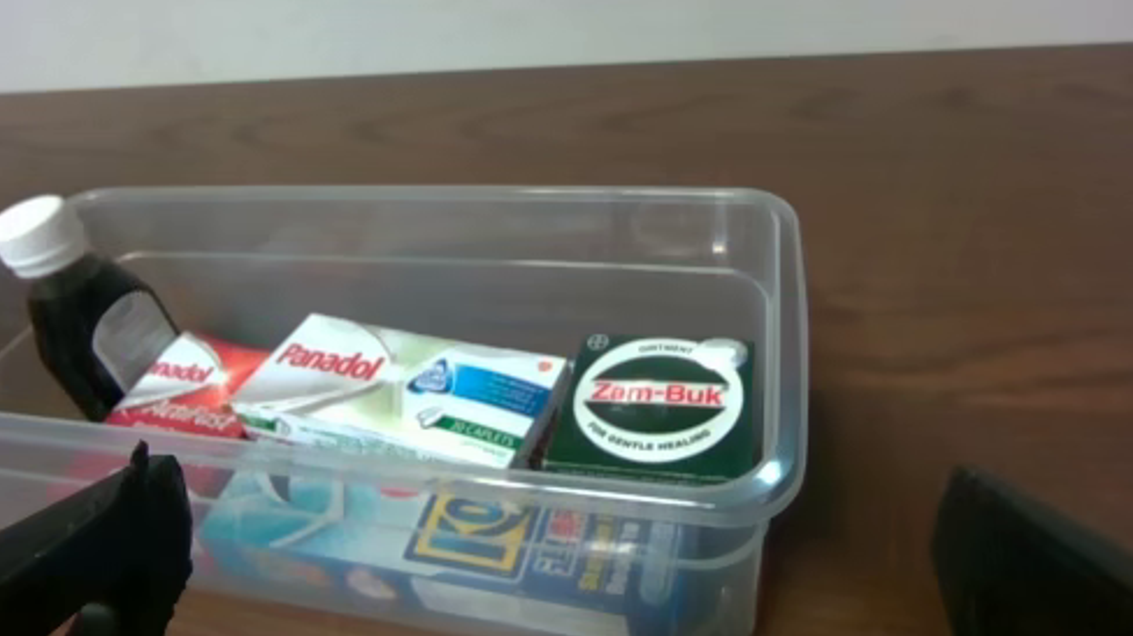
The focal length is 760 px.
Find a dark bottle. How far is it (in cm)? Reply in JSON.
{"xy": [98, 319], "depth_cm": 31.2}
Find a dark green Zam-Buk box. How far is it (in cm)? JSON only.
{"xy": [655, 423], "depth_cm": 24.1}
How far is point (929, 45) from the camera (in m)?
0.55
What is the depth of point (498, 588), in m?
0.23
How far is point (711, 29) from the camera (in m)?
0.58
